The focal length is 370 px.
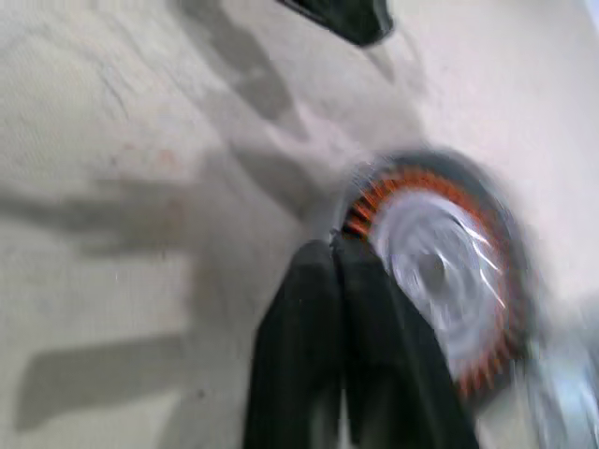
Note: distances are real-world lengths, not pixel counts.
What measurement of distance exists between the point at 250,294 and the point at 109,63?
0.274 ft

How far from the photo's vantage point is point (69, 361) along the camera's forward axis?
0.09 m

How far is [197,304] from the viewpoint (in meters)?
0.11

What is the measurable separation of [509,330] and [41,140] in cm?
17.1

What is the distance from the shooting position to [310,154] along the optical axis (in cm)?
14.2

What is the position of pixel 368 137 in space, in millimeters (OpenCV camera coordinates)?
(32, -38, 162)

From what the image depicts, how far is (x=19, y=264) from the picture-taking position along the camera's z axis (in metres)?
0.09

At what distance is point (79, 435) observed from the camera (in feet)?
0.28

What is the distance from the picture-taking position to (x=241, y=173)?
0.408 ft

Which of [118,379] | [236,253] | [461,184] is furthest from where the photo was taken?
[461,184]

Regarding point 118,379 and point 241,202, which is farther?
point 241,202

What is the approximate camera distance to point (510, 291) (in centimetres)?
14.9

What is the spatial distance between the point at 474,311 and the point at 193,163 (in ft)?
0.37

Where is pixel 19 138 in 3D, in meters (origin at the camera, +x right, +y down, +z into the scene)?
(-0.071, -0.022, 0.093)

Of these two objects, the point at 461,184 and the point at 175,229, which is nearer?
the point at 175,229

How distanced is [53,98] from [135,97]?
0.02 metres

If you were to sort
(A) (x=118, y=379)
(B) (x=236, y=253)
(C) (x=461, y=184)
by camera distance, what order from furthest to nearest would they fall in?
1. (C) (x=461, y=184)
2. (B) (x=236, y=253)
3. (A) (x=118, y=379)

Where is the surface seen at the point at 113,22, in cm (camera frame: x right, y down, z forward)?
(-5.9, -6.5, 11.7)

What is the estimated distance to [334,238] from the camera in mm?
101

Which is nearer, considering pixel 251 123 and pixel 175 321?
pixel 175 321

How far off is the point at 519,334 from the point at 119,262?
0.494 feet

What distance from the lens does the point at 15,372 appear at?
0.08 meters

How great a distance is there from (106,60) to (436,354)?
0.12 meters
